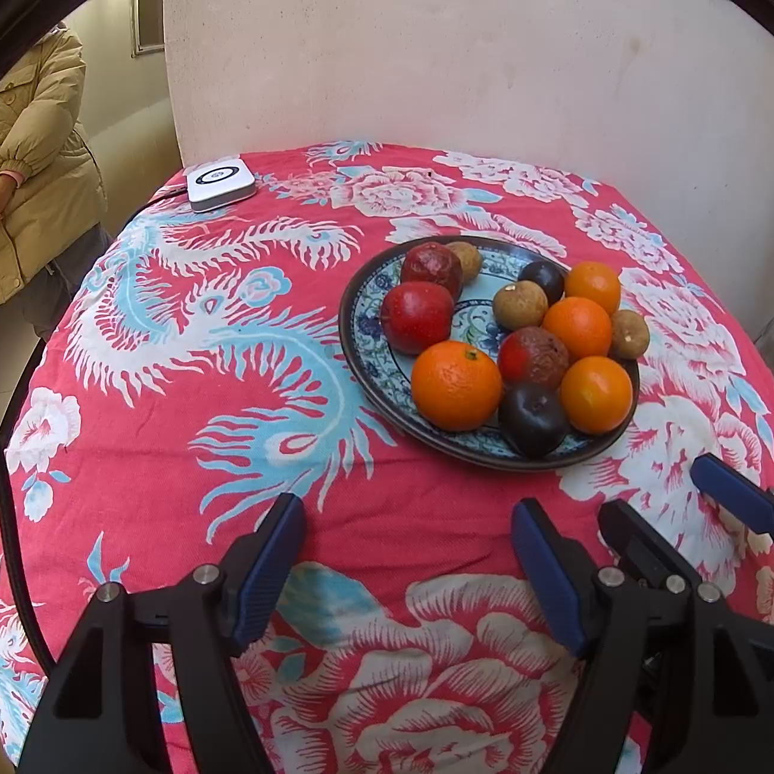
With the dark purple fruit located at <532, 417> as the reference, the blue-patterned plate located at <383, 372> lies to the left in the picture.
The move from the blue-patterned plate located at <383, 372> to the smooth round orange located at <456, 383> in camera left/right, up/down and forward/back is 0.026 metres to the right, 0.006 metres down and 0.028 metres back.
